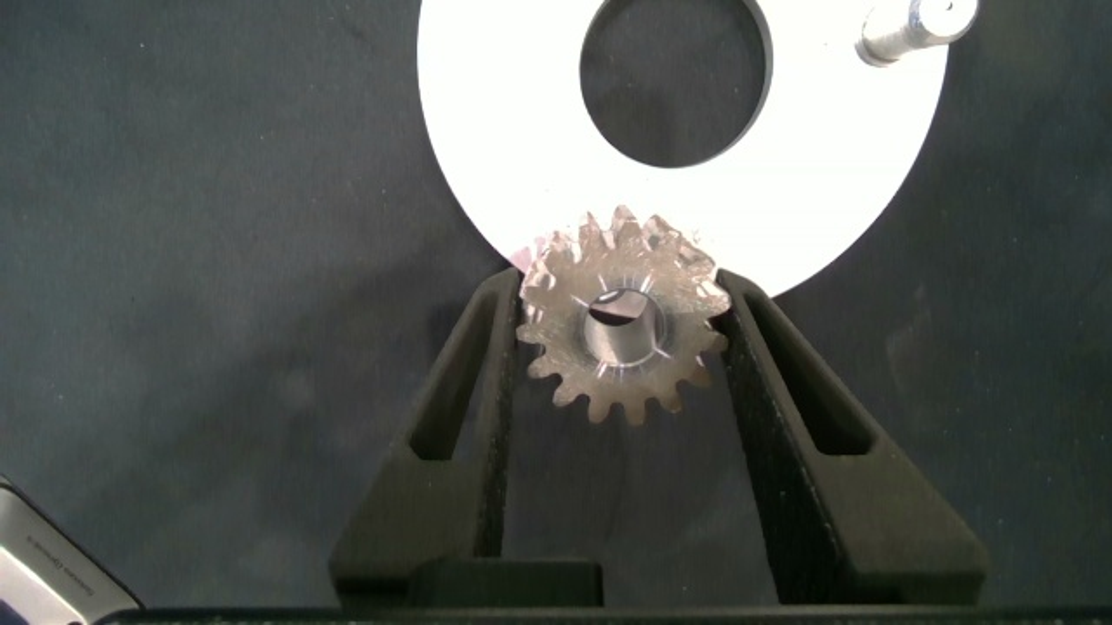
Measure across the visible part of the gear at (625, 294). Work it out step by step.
True size ≈ 3.7 cm
Endpoints: (616, 403), (632, 215)
Apparent size = √((632 − 616)² + (403 − 215)²) = 189 px
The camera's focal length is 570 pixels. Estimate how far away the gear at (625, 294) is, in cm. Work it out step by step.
Depth = focal length × true size / apparent size = 570 × 3.7 / 189 = 11.2 cm
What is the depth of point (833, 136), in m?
0.147
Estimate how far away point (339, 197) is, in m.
0.168
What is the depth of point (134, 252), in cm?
17.8
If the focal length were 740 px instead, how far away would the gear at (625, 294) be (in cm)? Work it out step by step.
Depth = focal length × true size / apparent size = 740 × 3.7 / 189 = 14.5 cm
